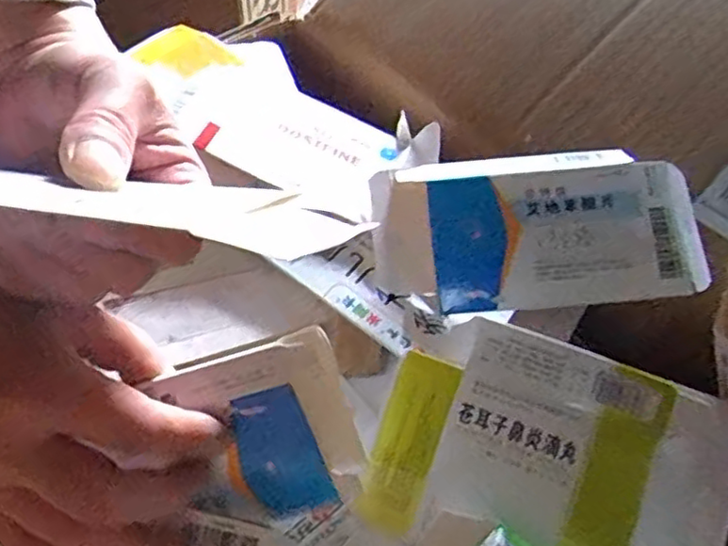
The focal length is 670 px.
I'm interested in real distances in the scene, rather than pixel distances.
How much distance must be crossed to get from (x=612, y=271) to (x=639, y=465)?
9.1 centimetres

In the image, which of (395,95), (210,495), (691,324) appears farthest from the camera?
(395,95)

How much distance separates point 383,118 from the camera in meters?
0.423

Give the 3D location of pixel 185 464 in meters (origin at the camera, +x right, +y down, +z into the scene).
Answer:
(-0.074, 0.079, 0.276)

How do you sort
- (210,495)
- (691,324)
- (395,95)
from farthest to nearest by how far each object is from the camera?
(395,95) > (691,324) > (210,495)

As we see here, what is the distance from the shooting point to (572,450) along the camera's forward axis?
0.993ft

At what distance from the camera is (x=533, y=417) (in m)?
0.305

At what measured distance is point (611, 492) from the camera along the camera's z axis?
30.2 cm

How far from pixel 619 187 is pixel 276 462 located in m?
0.213

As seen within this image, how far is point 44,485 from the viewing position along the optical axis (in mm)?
239

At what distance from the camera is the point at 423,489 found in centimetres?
30.9

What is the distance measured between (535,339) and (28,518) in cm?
22.2

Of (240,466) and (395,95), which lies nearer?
(240,466)

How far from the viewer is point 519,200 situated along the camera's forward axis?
342 millimetres

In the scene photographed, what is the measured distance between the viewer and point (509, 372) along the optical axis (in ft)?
1.011

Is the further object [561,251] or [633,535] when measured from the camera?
[561,251]

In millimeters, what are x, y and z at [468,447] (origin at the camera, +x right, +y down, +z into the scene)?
(47, 80, 308)

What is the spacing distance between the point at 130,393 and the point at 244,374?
0.049 metres

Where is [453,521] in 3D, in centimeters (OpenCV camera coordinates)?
(4.0, 11.1, 30.2)

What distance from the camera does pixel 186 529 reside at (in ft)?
0.938

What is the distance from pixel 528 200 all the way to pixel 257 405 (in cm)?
16.8

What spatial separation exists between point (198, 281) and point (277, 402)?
8.8 centimetres
